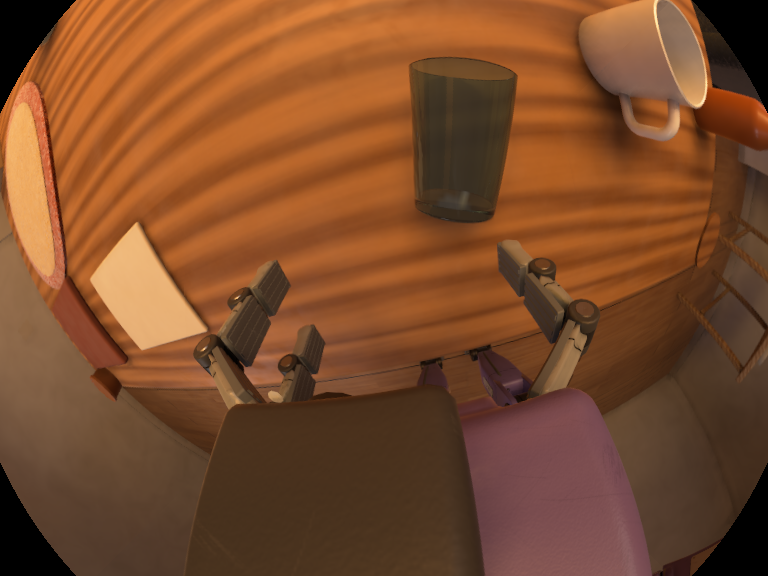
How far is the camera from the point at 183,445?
1890 millimetres

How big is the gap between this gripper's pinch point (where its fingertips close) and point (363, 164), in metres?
0.092

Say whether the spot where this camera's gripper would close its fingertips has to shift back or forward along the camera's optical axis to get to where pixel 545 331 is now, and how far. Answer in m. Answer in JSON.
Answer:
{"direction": "back", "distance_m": 0.057}

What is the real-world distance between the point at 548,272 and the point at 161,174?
310mm

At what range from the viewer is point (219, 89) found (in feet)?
0.413

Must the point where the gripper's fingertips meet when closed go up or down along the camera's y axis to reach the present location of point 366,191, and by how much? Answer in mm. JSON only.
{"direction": "up", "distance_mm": 70}

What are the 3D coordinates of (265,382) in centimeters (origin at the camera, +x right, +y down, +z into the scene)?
(-17.3, 13.8, 32.7)

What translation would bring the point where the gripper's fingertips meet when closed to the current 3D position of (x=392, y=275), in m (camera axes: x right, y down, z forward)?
(0.000, -0.007, 0.074)

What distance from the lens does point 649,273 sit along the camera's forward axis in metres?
0.229

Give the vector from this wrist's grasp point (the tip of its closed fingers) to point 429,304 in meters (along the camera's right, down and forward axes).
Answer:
(0.037, 0.020, 0.094)

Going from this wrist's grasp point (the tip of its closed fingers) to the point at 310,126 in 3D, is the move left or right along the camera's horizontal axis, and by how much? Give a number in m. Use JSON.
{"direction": "left", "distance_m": 0.061}

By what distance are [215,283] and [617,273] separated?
48.0cm

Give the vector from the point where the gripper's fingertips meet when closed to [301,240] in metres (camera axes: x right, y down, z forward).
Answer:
(-0.078, -0.037, 0.052)

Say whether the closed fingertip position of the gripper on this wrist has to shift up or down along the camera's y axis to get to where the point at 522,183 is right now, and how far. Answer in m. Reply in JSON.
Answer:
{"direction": "up", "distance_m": 0.083}

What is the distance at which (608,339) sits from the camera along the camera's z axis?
1.021 metres

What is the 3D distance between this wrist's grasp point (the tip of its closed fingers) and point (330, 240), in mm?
83

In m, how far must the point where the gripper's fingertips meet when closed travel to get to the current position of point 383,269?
0.072

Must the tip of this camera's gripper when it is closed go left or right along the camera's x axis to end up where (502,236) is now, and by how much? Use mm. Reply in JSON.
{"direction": "right", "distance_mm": 98}

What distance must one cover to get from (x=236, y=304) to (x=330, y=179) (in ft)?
0.384

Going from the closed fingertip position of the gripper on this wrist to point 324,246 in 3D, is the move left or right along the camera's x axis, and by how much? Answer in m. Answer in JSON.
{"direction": "left", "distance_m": 0.058}
